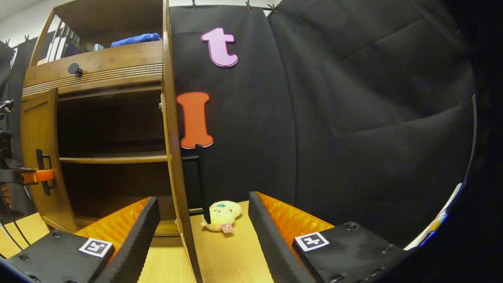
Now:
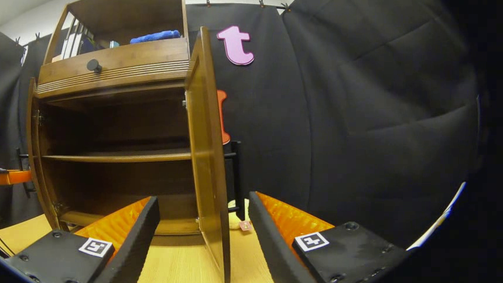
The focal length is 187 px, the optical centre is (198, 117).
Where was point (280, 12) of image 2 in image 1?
[266, 13]
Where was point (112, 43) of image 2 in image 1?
[96, 46]
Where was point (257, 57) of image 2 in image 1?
[241, 58]
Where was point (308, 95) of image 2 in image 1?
[293, 97]
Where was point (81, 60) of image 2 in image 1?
[64, 63]
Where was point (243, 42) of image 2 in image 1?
[228, 44]
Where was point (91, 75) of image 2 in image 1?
[72, 78]
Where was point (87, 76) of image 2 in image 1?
[69, 79]
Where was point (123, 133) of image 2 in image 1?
[107, 135]
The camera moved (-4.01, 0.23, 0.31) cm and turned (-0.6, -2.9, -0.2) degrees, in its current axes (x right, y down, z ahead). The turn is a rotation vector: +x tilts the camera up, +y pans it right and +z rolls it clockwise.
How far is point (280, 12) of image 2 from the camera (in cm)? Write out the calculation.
Match in image 1: (266, 13)
Lens distortion: too large to triangulate
Estimated depth ~ 113.0 cm
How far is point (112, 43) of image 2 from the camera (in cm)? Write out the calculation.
Match in image 1: (96, 46)
Lens distortion: too large to triangulate
Estimated depth ~ 81.3 cm
